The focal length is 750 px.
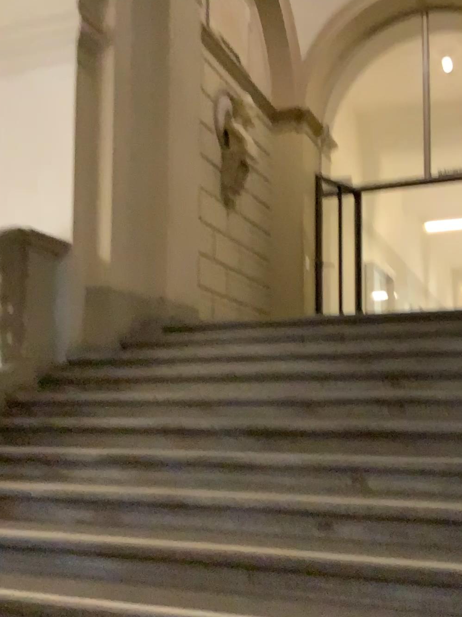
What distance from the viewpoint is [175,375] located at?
4.55m

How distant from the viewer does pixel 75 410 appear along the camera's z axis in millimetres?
4235

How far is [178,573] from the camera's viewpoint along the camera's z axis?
262cm

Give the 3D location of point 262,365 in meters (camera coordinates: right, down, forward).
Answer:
(0.19, 0.34, 4.41)

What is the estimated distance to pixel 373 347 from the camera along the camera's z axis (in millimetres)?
4315

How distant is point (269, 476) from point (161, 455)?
60cm

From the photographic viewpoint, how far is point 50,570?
8.94ft

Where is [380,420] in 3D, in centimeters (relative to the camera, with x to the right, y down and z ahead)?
(71, 53, 348)

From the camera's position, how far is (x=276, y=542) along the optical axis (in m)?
2.68

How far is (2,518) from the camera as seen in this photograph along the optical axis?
10.3 feet

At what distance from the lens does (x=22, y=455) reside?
3.68 m

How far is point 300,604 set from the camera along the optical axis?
2318mm

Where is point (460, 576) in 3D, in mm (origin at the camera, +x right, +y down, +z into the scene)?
(733, 857, 2314)
